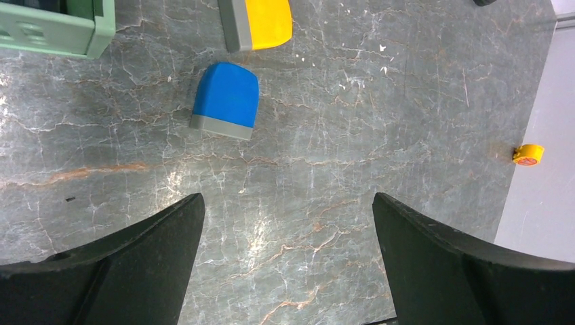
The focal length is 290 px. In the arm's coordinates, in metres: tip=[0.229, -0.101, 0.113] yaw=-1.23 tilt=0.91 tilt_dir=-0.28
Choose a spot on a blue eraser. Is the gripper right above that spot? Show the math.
Blue eraser: at (228, 88)
Where the gripper would land: (208, 167)
Offset right in the image ≈ 0.010 m
Offset up in the image ≈ 0.061 m
Image right, in the arm's axes = (cos(yaw), sin(yaw)) = (cos(-1.23), sin(-1.23)) = (0.334, -0.942)
Image up, in the arm's axes = (-sin(yaw), cos(yaw)) = (0.942, 0.334)
Move = offset right × image right + offset up × image up = 0.010 × (0.334, -0.942) + 0.061 × (0.942, 0.334) = (0.061, 0.011) m
Goal = tip + move = (0.229, -0.101) + (0.061, 0.011) = (0.290, -0.090) m
Distance to move = √(0.061² + 0.011²) = 0.062 m
Lined up (within 0.02 m)? 0.062 ≥ 0.02, so no
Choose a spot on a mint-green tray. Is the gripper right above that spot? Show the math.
Mint-green tray: at (22, 36)
Where the gripper would land: (208, 167)
Offset right in the image ≈ -0.096 m
Offset up in the image ≈ 0.079 m
Image right, in the arm's axes = (cos(yaw), sin(yaw)) = (cos(-1.23), sin(-1.23)) = (0.334, -0.942)
Image up, in the arm's axes = (-sin(yaw), cos(yaw)) = (0.942, 0.334)
Move = offset right × image right + offset up × image up = -0.096 × (0.334, -0.942) + 0.079 × (0.942, 0.334) = (0.042, 0.117) m
Goal = tip + move = (0.229, -0.101) + (0.042, 0.117) = (0.271, 0.016) m
Distance to move = √(0.042² + 0.117²) = 0.124 m
Lined up (within 0.02 m)? 0.124 ≥ 0.02, so no
